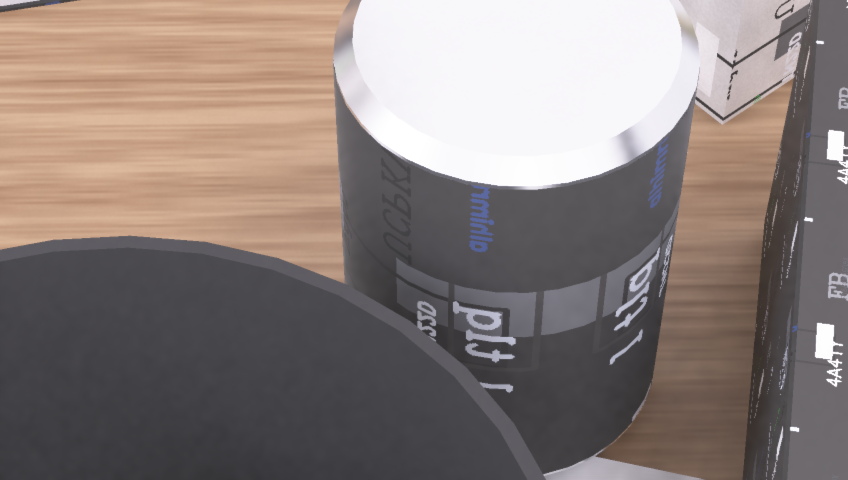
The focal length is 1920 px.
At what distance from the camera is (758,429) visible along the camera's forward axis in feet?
1.367

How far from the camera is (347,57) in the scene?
383mm

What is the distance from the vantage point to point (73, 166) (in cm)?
51.3

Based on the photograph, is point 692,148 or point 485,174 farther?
point 692,148

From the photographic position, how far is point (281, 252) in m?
0.494

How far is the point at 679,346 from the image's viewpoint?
0.475 meters

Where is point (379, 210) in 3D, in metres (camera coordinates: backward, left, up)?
(-0.389, 0.009, 0.006)

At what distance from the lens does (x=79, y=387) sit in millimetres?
400

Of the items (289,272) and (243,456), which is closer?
(289,272)

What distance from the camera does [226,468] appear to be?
422mm

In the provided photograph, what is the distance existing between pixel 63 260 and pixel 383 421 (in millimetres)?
70

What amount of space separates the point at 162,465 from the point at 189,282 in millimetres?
65

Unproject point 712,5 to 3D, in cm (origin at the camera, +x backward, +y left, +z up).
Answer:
(-49.8, -7.5, 6.1)

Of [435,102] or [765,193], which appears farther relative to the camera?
[765,193]

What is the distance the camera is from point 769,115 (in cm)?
52.5

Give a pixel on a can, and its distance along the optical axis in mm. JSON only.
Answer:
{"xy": [521, 193], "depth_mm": 366}

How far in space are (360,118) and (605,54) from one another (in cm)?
5.1

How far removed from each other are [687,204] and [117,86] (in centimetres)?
16.0
